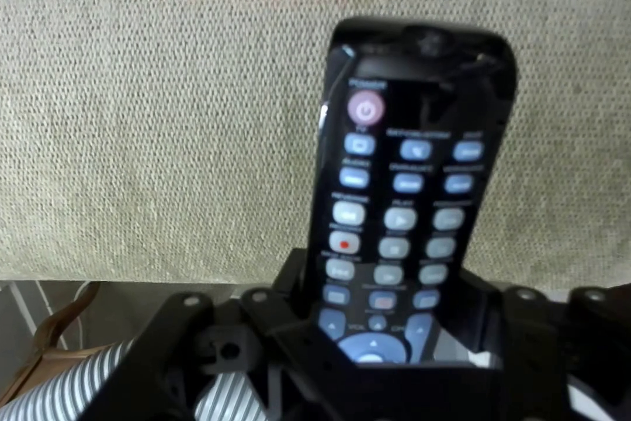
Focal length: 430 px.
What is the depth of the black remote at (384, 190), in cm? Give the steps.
Actual span ≈ 4.6 cm
Edge pixels: (315, 182), (480, 203)
Span in pixels = sqrt((480 - 315)^2 + (203 - 182)^2) = 166 px
Distance from the camera = focal length * actual span / span in pixels = 430 * 4.6 / 166 = 11.9 cm
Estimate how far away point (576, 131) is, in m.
0.219
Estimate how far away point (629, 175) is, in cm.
22.7
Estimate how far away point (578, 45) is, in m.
0.210
